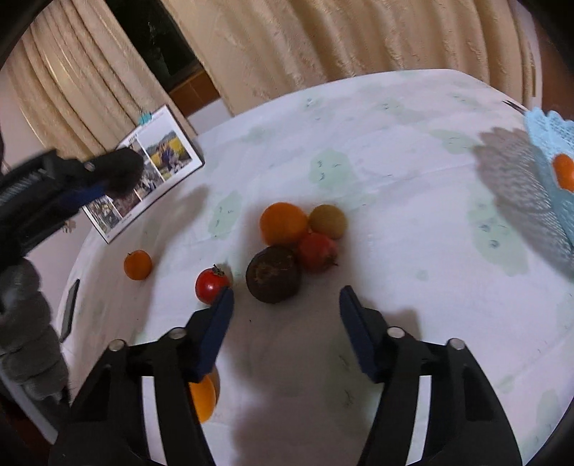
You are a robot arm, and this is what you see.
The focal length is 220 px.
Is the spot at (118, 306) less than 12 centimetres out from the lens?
no
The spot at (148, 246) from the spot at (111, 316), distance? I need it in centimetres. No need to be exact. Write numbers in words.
twelve centimetres
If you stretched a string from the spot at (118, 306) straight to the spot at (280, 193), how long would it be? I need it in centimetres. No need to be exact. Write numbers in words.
twenty-six centimetres
